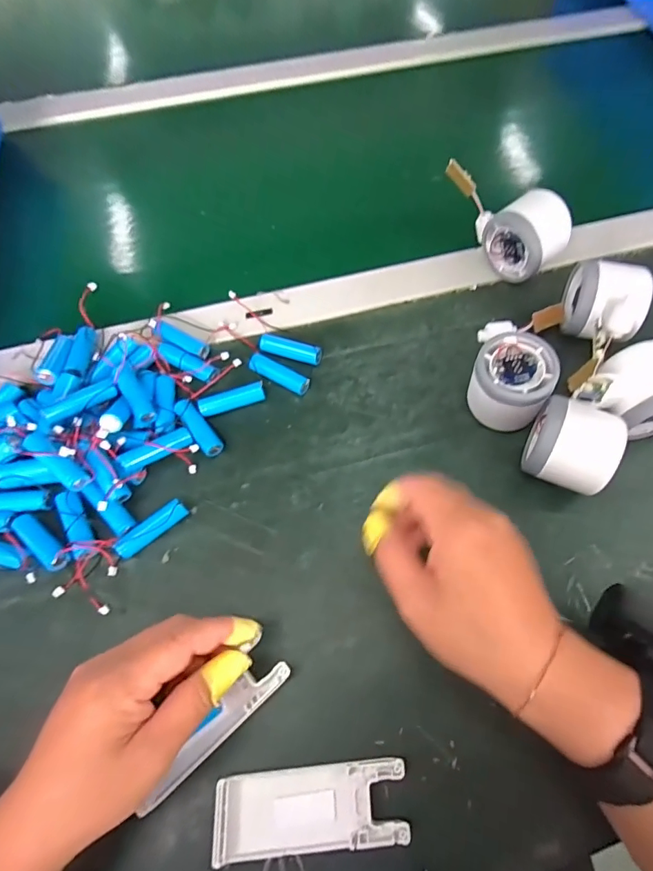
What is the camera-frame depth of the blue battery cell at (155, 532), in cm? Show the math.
Edges: (116, 554), (184, 505)
True size across the line of sight ~ 5.9 cm
Size in pixels = sqrt((184 - 116)**2 + (554 - 505)**2) = 84 px
Focal length ~ 450 px
Distance from the camera = focal length * true size / size in pixels = 450 * 5.9 / 84 = 31.6 cm
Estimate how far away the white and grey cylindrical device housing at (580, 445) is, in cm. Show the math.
Edges: (531, 428), (620, 462)
True size across the line of sight ~ 6.8 cm
Size in pixels = sqrt((620 - 531)**2 + (462 - 428)**2) = 95 px
Distance from the camera = focal length * true size / size in pixels = 450 * 6.8 / 95 = 32.2 cm
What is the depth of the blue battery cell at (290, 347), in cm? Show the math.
Edges: (258, 341), (321, 358)
True size across the line of sight ~ 5.4 cm
Size in pixels = sqrt((321 - 258)**2 + (358 - 341)**2) = 65 px
Distance from the camera = focal length * true size / size in pixels = 450 * 5.4 / 65 = 37.4 cm
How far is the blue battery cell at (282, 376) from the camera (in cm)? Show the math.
Edges: (249, 359), (308, 389)
True size across the line of sight ~ 5.4 cm
Size in pixels = sqrt((308 - 249)**2 + (389 - 359)**2) = 66 px
Distance from the camera = focal length * true size / size in pixels = 450 * 5.4 / 66 = 36.8 cm
